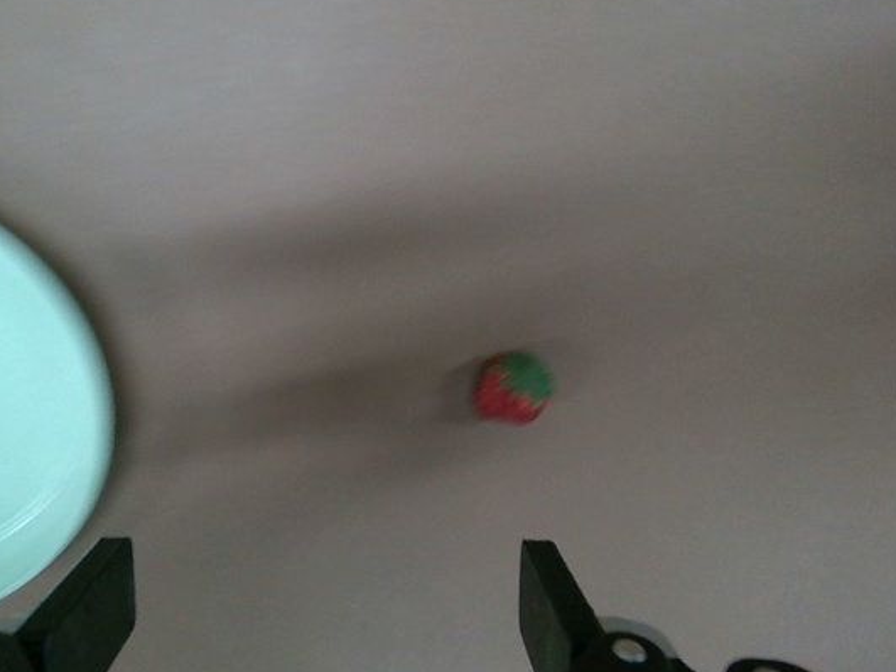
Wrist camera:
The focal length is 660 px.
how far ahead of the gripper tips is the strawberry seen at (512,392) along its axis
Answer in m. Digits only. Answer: 0.13
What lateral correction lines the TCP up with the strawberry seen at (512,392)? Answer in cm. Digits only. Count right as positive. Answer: +7
